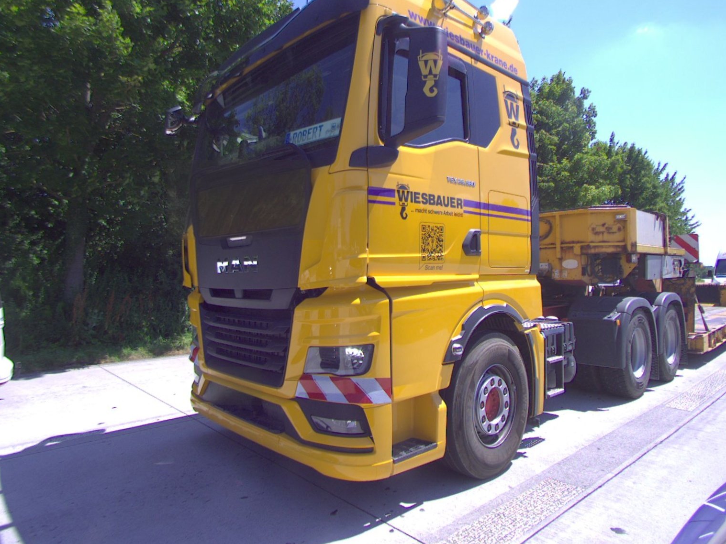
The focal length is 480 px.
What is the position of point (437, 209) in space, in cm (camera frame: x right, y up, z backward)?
(48, 40, -316)

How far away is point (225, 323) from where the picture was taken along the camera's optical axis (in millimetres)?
3609

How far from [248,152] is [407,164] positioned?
4.21ft

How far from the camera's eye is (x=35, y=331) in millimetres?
9434

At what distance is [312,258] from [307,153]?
0.63 metres

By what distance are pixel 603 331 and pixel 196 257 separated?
4546mm

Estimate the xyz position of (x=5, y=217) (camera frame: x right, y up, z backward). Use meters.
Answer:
(-8.42, 1.24, -10.77)

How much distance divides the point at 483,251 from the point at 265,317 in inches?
66.0

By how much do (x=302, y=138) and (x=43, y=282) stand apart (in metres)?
11.3

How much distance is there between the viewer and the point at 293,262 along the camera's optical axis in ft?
9.68

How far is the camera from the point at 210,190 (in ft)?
12.6

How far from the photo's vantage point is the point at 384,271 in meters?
2.89

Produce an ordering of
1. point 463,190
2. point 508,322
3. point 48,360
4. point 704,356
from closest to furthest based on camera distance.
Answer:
1. point 463,190
2. point 508,322
3. point 48,360
4. point 704,356

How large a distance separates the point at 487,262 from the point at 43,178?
9.29 m

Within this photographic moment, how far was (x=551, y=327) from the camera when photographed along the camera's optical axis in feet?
14.1

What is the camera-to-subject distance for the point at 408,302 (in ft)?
9.66

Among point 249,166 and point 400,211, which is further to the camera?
point 249,166

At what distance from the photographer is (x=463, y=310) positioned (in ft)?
10.8

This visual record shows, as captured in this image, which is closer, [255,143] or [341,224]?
[341,224]

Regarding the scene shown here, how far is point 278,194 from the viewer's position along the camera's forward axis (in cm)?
312

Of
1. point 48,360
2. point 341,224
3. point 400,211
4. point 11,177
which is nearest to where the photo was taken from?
point 341,224

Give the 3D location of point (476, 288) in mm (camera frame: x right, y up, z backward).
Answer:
(806, -108, -3426)

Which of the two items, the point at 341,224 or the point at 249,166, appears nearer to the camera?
the point at 341,224
